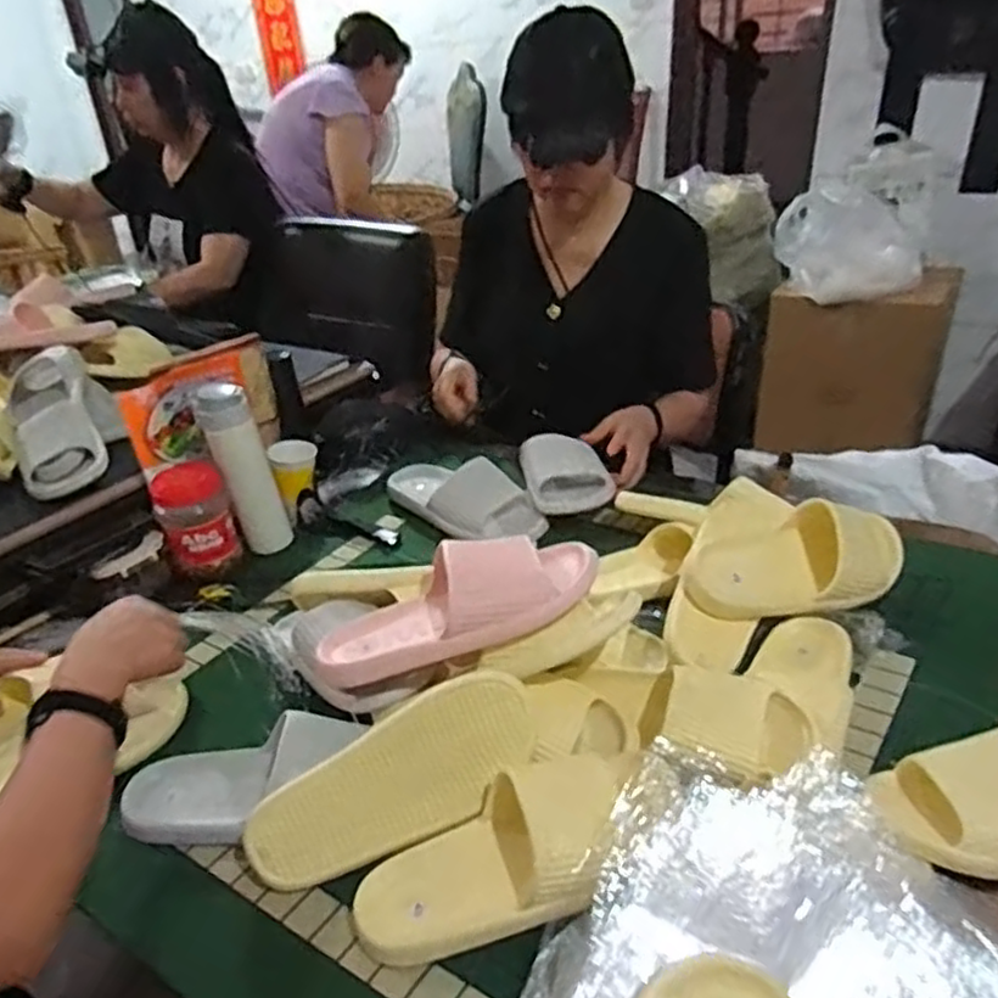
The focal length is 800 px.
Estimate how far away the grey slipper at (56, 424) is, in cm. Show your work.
Edges: (59, 345), (59, 500)
True span across the view ≈ 21.8 cm
Span in pixels = 500 - 345 = 155 px
Distance = focal length × true span / span in pixels = 800 × 21.8 / 155 = 112.5 cm
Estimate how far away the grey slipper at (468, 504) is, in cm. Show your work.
Edges: (388, 496), (531, 500)
True span across the view ≈ 20.0 cm
Span in pixels = √((531 - 388)² + (500 - 496)²) = 143 px
Distance = focal length × true span / span in pixels = 800 × 20.0 / 143 = 111.9 cm
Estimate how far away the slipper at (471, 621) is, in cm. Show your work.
Edges: (315, 650), (597, 562)
True span across the view ≈ 25.9 cm
Span in pixels = √((597 - 315)² + (650 - 562)²) = 295 px
Distance = focal length × true span / span in pixels = 800 × 25.9 / 295 = 70.2 cm
